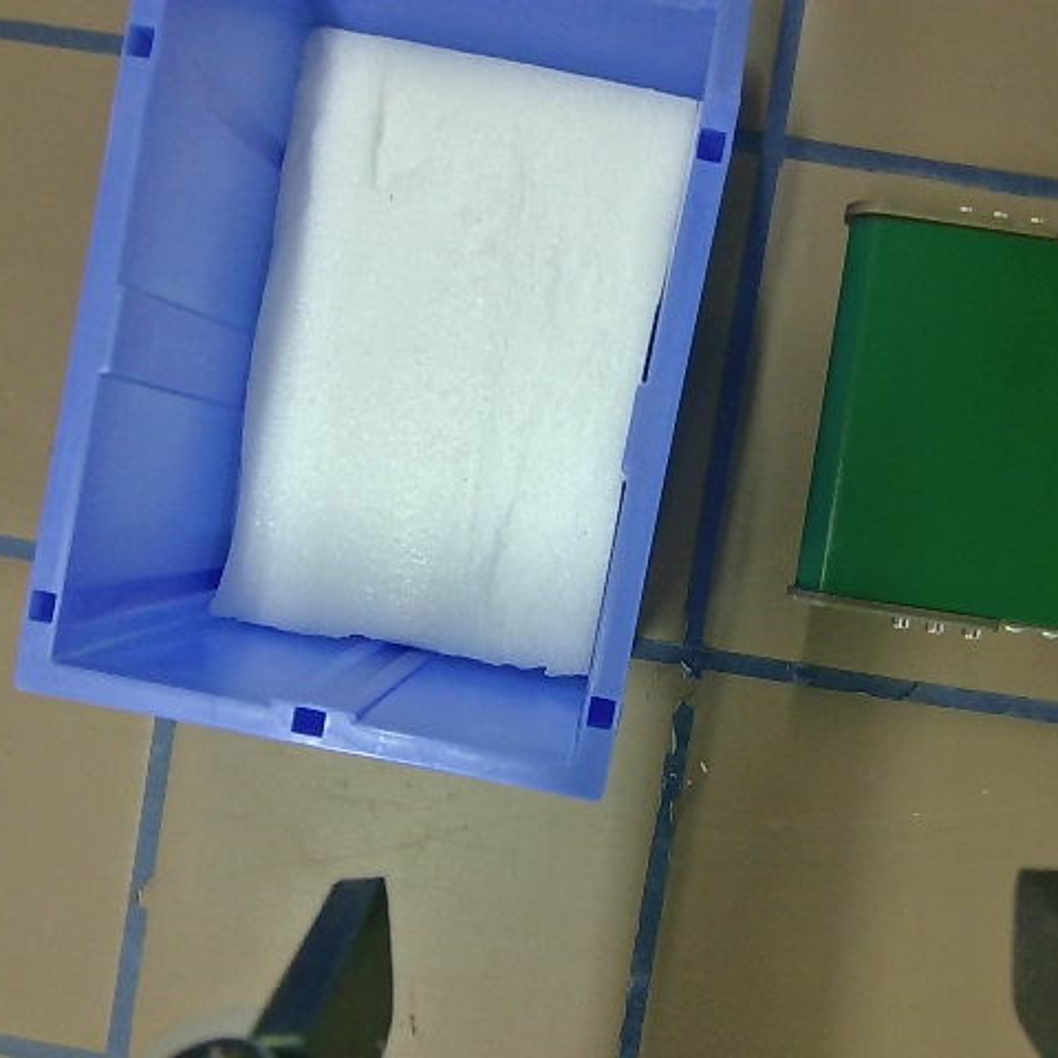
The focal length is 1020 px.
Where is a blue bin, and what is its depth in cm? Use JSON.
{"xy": [120, 633], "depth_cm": 37.7}
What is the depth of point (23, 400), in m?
0.475
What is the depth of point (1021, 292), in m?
0.399
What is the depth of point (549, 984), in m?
0.480
